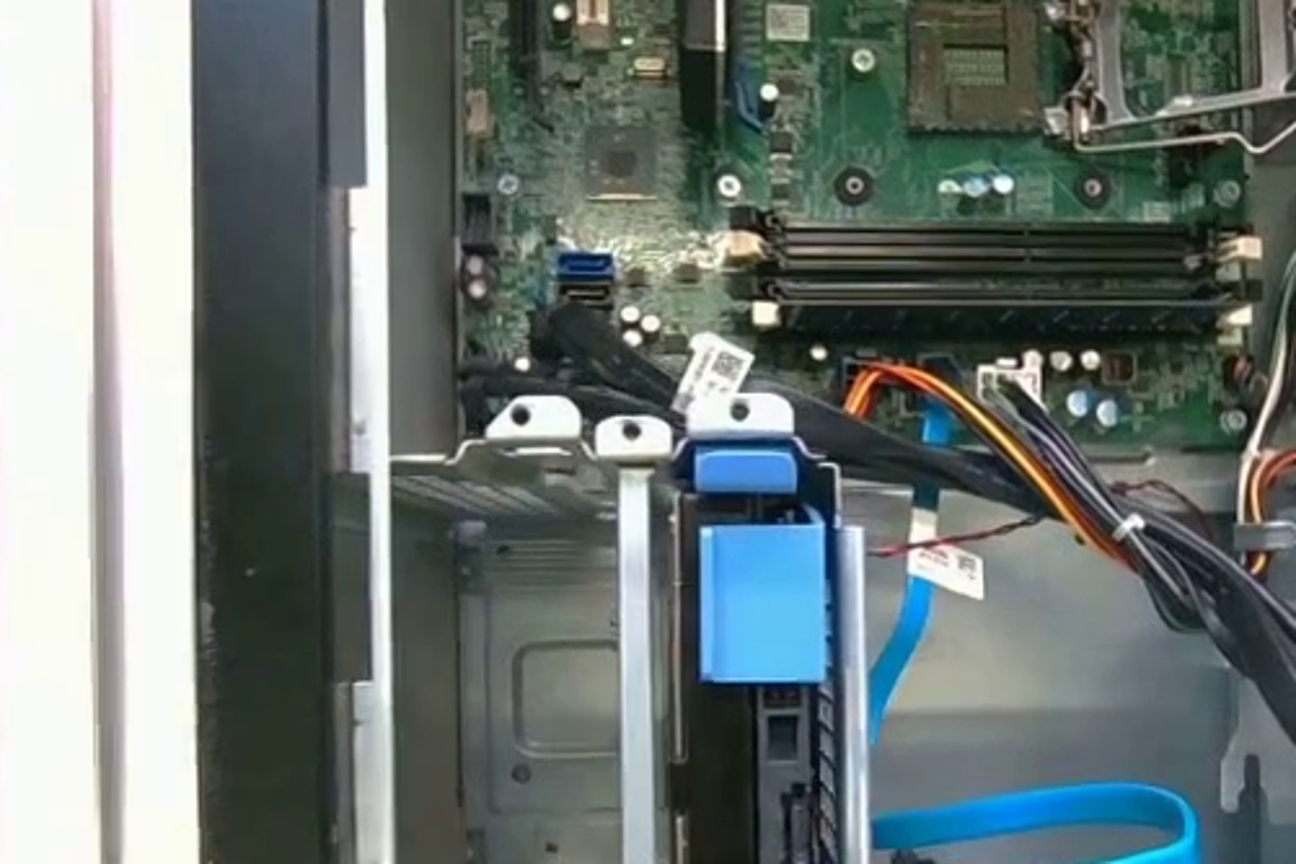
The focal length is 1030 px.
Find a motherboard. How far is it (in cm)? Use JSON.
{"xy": [966, 169], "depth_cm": 31.6}
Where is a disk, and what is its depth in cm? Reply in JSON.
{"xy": [764, 715], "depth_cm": 17.5}
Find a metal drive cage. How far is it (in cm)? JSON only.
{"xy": [637, 715], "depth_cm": 17.1}
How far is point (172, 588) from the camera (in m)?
0.32
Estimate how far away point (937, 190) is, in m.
0.32
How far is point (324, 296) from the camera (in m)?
0.15
